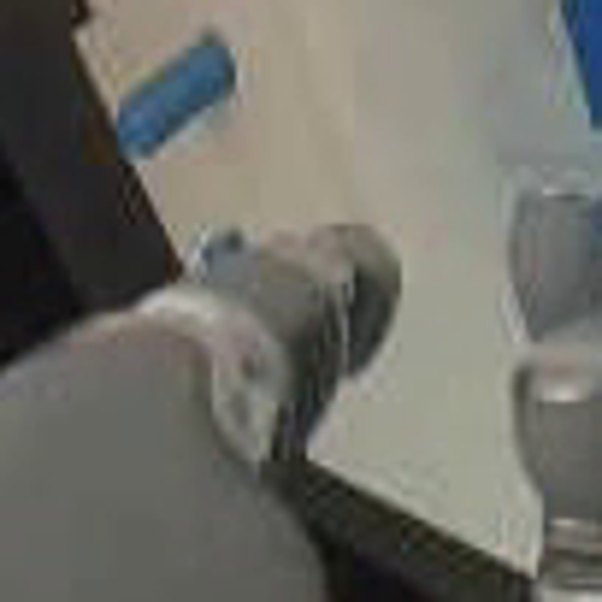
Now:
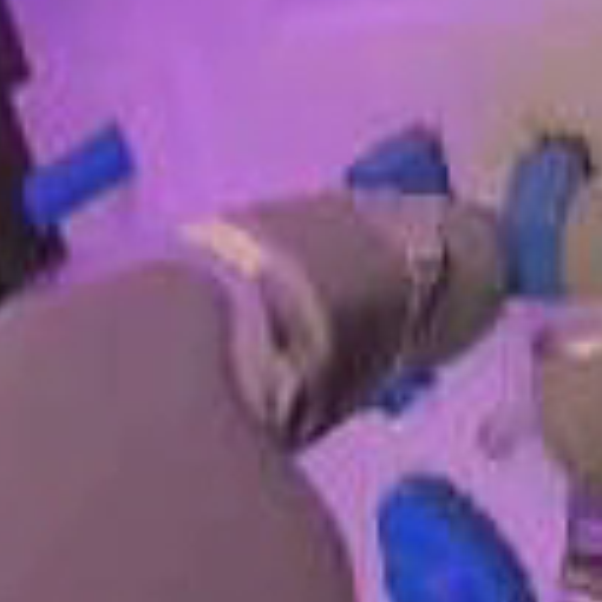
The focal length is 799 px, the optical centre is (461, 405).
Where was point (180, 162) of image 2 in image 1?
[294, 57]
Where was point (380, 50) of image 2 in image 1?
out of view
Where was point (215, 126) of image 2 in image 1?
[342, 4]
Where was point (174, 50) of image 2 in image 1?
out of view
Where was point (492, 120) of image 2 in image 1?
out of view
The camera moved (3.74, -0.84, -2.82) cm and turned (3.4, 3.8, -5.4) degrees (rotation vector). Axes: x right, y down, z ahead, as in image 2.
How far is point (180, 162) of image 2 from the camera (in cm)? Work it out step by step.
In image 1: (294, 57)
Lens distortion: too large to triangulate
Depth by eye ≈ 25.5 cm
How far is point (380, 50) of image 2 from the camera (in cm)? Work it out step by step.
In image 1: out of view, so can't triangulate
Depth by eye ≈ 16.8 cm
